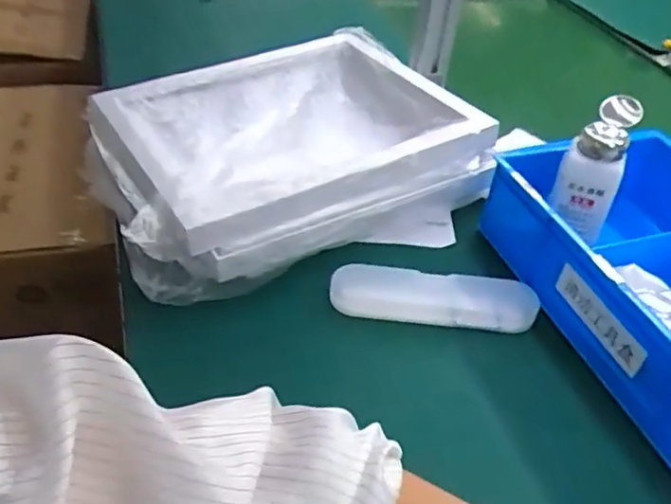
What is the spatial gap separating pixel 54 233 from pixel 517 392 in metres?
0.55

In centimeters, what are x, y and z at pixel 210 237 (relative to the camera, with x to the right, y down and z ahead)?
(-9.9, -1.2, 49.8)

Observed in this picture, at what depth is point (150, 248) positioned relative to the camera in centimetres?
48.4

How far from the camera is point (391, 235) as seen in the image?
595 millimetres

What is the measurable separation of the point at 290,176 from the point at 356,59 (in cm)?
25.8

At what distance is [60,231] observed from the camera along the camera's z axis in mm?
760

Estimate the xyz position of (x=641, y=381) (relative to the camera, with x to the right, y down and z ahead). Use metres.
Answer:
(0.224, 0.095, 0.462)

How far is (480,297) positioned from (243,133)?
0.28m

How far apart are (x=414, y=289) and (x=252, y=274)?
0.14 metres

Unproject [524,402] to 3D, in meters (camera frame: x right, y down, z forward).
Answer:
(0.160, 0.127, 0.534)

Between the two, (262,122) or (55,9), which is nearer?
(262,122)

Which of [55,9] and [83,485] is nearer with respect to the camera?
[83,485]

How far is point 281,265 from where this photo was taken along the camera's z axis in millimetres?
540

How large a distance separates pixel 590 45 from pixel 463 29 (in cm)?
26.2

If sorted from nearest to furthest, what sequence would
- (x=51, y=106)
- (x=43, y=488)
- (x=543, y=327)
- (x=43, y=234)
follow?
(x=43, y=488) < (x=543, y=327) < (x=43, y=234) < (x=51, y=106)

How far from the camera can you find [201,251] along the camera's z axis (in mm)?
504

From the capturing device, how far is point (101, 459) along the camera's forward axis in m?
0.24

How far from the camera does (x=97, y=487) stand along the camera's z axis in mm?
239

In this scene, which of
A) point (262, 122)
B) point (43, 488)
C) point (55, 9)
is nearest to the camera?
point (43, 488)

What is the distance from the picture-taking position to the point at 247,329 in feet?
1.82

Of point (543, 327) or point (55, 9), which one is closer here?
point (543, 327)

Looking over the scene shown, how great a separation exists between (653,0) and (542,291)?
1.21 metres

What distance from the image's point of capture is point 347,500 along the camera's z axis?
0.26m
